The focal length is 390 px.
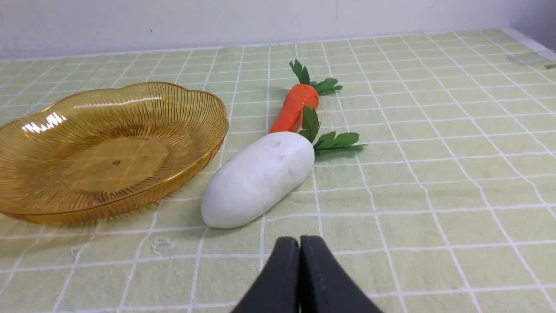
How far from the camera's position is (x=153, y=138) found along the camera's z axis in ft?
1.52

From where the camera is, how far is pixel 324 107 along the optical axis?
0.51 meters

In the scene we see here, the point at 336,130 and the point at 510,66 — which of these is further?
the point at 510,66

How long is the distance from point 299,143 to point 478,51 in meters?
0.44

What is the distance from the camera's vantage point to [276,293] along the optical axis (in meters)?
0.08

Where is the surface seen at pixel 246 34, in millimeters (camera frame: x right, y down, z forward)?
(-73, -241, 736)

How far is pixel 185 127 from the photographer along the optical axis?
478mm

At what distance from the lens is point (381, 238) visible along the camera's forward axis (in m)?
0.32

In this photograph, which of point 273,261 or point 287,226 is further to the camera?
point 287,226

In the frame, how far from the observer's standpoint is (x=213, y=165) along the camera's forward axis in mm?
415

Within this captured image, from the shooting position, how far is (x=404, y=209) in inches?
13.42

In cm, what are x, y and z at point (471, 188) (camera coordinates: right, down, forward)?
(16.9, 2.2, 36.1)

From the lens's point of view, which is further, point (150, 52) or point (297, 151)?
point (150, 52)

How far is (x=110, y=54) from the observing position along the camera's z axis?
73.9cm

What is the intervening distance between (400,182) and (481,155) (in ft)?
0.33

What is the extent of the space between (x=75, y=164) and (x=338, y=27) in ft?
1.68

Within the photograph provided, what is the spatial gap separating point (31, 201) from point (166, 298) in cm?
19.2

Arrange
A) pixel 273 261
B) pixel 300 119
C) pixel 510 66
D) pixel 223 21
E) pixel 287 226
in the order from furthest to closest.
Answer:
pixel 223 21 > pixel 510 66 > pixel 300 119 > pixel 287 226 > pixel 273 261

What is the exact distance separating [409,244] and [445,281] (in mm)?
40

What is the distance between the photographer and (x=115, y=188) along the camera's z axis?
39.0cm

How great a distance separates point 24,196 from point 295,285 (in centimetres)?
38.5

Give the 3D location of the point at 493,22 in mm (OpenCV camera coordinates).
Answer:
(382, -261, 732)

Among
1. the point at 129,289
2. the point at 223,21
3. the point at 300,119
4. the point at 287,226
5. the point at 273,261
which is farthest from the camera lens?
the point at 223,21
